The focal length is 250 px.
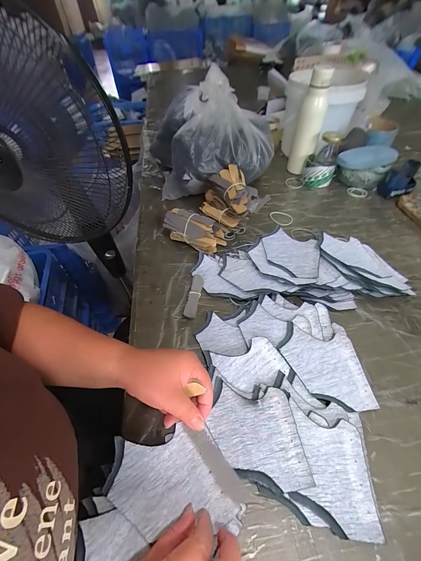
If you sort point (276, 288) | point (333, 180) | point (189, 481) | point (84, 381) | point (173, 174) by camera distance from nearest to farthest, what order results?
1. point (189, 481)
2. point (84, 381)
3. point (276, 288)
4. point (173, 174)
5. point (333, 180)

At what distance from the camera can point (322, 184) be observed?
0.68 m

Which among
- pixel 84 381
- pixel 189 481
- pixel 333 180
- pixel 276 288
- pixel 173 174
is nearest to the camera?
pixel 189 481

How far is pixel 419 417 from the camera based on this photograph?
31.9 centimetres

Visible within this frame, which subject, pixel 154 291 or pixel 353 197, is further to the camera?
pixel 353 197

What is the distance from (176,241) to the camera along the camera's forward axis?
545 mm

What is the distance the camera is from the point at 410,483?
0.911 feet

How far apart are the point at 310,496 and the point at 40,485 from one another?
260mm

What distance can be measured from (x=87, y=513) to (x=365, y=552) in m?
0.28

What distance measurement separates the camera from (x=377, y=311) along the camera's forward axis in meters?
0.43

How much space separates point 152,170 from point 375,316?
69.1 centimetres

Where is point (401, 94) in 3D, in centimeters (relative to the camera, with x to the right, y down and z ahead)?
(82.0, -79.9, 106.7)

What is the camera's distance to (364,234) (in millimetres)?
561

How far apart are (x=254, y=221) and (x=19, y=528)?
0.58 metres

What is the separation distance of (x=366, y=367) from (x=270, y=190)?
1.633ft

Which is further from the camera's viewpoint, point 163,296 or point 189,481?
point 163,296

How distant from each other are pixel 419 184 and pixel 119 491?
973mm

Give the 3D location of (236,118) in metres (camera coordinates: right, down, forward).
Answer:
(0.060, -0.371, 0.567)

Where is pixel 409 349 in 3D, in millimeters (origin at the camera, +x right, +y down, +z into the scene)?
(305, 105, 379)

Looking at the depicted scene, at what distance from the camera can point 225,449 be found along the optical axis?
0.29m

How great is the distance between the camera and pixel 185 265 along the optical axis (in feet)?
1.64

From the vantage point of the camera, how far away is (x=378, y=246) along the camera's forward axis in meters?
0.53

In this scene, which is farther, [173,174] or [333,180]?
[333,180]
